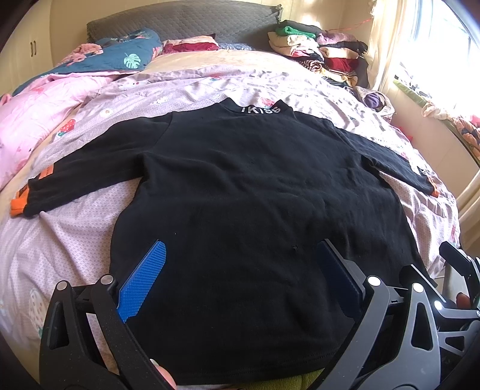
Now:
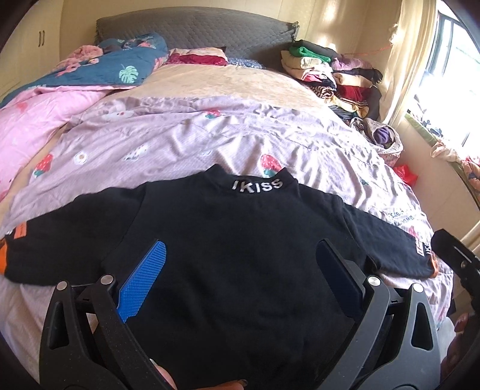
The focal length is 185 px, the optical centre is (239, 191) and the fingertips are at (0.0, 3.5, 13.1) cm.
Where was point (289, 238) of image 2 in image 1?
[292, 138]
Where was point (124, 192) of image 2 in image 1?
[154, 118]
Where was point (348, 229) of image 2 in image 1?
[341, 139]
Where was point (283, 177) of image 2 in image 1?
[280, 105]
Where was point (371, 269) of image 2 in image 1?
[368, 163]
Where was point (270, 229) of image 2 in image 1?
[276, 132]
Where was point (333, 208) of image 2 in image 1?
[325, 125]
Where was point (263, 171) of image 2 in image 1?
[264, 106]
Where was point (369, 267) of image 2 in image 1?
[365, 161]
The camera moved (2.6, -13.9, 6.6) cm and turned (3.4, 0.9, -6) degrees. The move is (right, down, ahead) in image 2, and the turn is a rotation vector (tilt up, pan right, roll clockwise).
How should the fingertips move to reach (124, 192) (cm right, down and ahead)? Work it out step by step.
In image 1: (154, 118)
Lens distortion: too large to triangulate
Depth by eye: about 25.2 cm
Right of the camera: about -18.2 cm
Down from the camera: about 0.2 cm
Offset = (right, down, depth) - fingertips = (-18.2, 0.2, 25.2) - (0.0, 3.5, 13.1) = (-18.2, -3.3, 12.1) cm
Is that point where the fingertips would close? no
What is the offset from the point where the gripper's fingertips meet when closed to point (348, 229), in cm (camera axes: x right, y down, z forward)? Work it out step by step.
In image 1: (341, 139)
Lens distortion: too large to triangulate
Depth by eye: about 28.9 cm
Right of the camera: about 19.7 cm
Down from the camera: about 6.9 cm
Offset = (right, down, depth) - fingertips = (19.7, 6.9, 28.9) - (0.0, 3.5, 13.1) = (19.7, 3.4, 15.8) cm
Is that point where the fingertips would close? no
